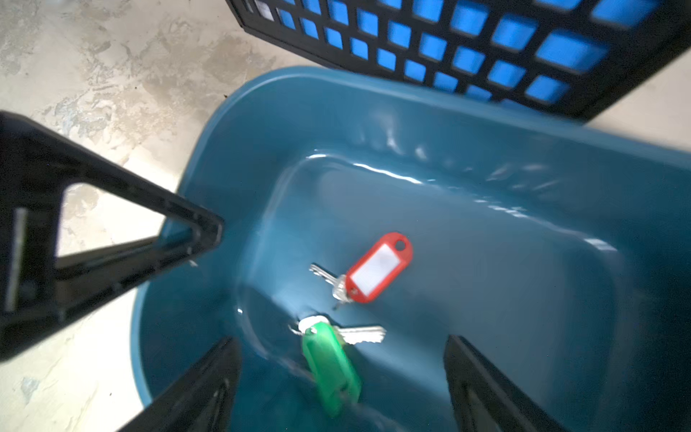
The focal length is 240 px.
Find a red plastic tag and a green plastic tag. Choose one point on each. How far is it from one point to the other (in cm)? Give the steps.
Red plastic tag: at (387, 258), depth ≈ 15.9 cm
Green plastic tag: at (339, 384), depth ≈ 14.8 cm
Gap across the image ≈ 7.7 cm
Depth gap = 15.9 − 14.8 = 1.1 cm
Distance = √(gap across the image² + depth gap²) = √(7.7² + 1.1²) = 7.8 cm
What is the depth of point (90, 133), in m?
0.226
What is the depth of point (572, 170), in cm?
11.6
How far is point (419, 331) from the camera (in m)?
0.153
